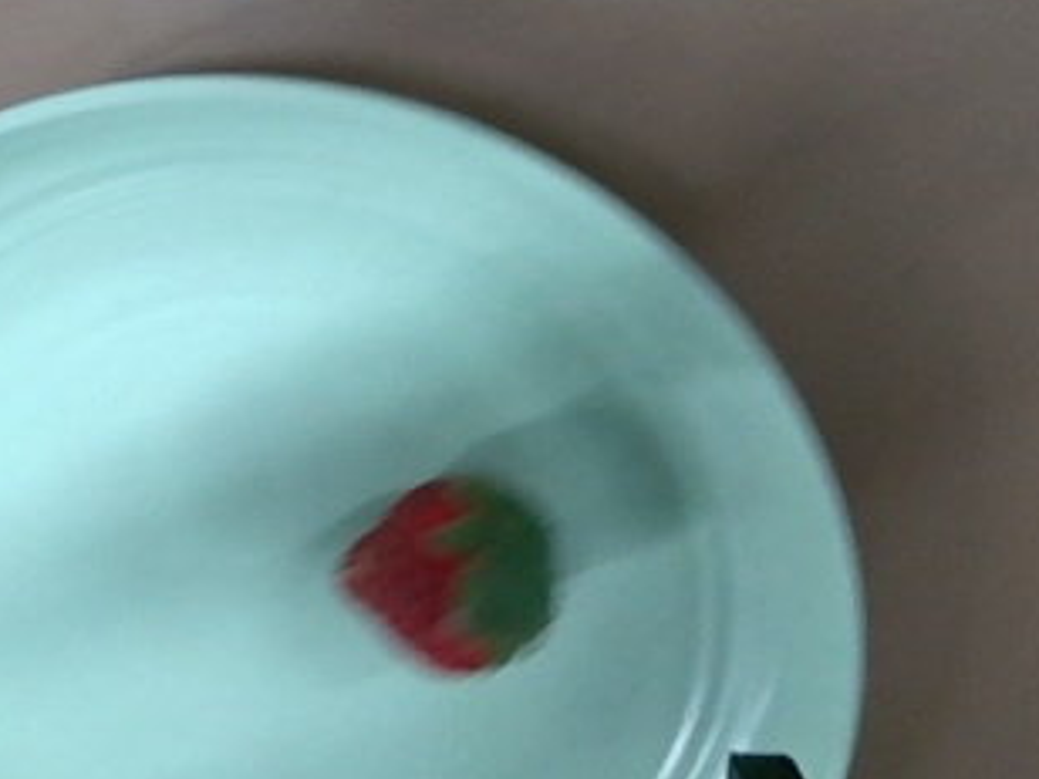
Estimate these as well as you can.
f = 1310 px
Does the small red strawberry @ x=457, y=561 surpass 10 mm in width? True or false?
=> true
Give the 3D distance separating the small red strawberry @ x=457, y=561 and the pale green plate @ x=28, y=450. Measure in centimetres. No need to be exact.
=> Close to 8 cm.
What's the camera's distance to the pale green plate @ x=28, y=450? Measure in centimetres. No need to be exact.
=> Roughly 23 cm.
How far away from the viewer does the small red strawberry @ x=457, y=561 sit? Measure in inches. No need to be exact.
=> I'd say 8 in.
